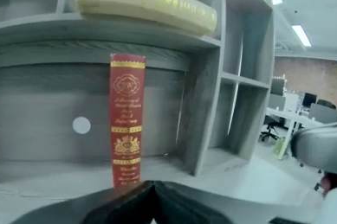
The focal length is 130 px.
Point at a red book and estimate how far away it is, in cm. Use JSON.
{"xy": [125, 120], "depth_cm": 18.9}
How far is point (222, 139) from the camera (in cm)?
52.1
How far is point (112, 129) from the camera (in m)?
0.19
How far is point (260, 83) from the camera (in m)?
0.32
